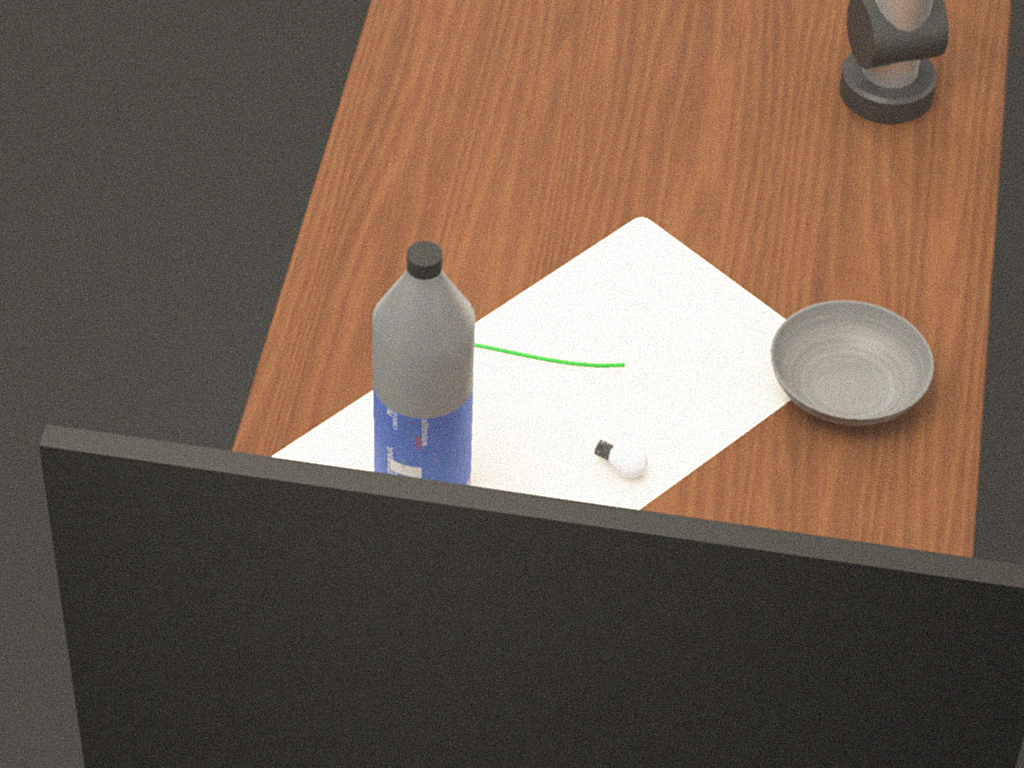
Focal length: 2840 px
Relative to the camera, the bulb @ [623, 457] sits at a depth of 8 feet.
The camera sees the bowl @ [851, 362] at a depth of 9 feet.
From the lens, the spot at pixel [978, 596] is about 6 feet away.
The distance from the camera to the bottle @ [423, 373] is 8 feet.
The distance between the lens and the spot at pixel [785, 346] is 9 feet.
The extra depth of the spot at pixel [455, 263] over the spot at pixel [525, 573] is 3 feet.
